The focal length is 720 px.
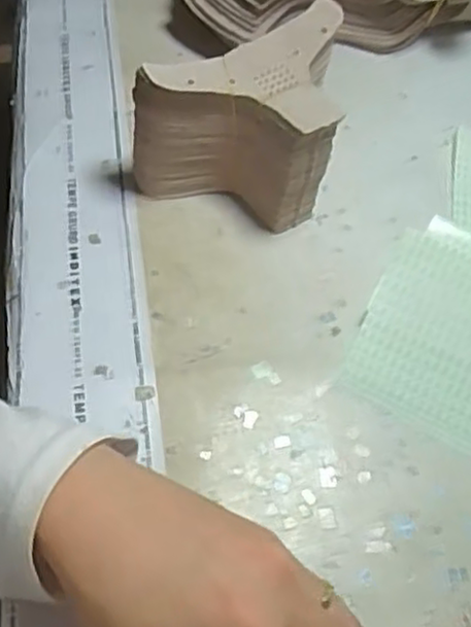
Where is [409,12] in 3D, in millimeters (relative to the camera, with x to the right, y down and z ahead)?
(125, -215, 503)

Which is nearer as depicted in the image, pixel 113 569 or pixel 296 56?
pixel 113 569

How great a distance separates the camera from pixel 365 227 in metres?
0.43

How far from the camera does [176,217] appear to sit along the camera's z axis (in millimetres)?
420

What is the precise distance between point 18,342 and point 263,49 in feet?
0.67

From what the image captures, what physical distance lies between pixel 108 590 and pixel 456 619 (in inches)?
6.29

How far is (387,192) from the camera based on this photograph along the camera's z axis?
447mm

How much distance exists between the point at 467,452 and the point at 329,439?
0.07 metres

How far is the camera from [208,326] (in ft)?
1.25

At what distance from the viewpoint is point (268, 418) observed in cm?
35.7

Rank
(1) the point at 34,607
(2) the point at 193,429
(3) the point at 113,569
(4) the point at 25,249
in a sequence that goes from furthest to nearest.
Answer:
(4) the point at 25,249
(2) the point at 193,429
(1) the point at 34,607
(3) the point at 113,569

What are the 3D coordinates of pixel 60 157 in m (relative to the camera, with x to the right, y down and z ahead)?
(-0.108, -0.097, 0.432)

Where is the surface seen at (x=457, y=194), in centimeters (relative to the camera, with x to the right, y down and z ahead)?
(13.7, -7.5, 44.8)

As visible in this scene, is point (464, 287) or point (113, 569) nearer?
point (113, 569)

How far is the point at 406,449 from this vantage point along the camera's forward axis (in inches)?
14.13

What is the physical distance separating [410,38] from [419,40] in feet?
0.05

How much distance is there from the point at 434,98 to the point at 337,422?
263 mm

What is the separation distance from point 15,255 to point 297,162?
0.16 metres

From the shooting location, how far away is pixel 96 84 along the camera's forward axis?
18.37 inches

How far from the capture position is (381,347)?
1.225ft

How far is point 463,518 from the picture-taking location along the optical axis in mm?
345

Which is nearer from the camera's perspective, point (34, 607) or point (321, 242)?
point (34, 607)

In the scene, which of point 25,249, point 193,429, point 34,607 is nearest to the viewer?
point 34,607
